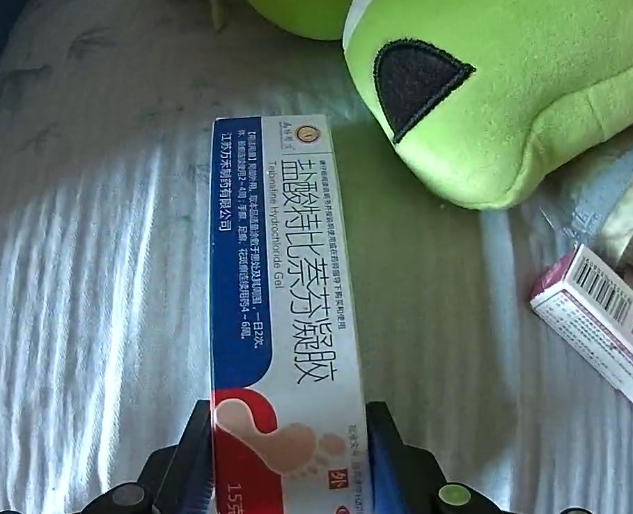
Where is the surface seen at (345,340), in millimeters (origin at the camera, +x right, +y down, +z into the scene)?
(7, 21, 105)

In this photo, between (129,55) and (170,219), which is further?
(129,55)

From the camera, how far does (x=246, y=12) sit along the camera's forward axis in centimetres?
18.2

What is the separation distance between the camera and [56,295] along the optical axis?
0.394ft

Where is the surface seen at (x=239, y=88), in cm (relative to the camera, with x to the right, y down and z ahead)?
(-2.9, -6.5, 15.5)

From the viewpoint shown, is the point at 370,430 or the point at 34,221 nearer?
the point at 370,430

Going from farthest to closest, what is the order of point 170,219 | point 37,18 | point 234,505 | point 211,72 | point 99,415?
point 37,18
point 211,72
point 170,219
point 99,415
point 234,505

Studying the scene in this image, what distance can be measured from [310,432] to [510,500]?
7.0 centimetres

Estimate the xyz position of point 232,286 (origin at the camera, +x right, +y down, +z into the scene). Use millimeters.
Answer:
(-22, 7, 109)

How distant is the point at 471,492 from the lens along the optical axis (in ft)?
0.231

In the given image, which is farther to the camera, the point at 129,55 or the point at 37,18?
the point at 37,18

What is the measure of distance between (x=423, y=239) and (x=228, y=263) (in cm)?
6.3

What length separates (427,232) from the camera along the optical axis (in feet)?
0.447

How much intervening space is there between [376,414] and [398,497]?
2.8 cm

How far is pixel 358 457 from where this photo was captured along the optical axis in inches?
3.72

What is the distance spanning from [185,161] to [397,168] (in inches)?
2.88

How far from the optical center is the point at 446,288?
12.8 cm

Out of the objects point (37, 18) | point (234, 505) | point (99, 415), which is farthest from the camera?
point (37, 18)

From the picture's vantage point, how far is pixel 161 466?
0.257 ft

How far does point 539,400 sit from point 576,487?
0.035m

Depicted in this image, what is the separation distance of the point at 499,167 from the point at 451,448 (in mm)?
83

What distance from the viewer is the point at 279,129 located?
131mm

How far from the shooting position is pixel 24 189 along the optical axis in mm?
134
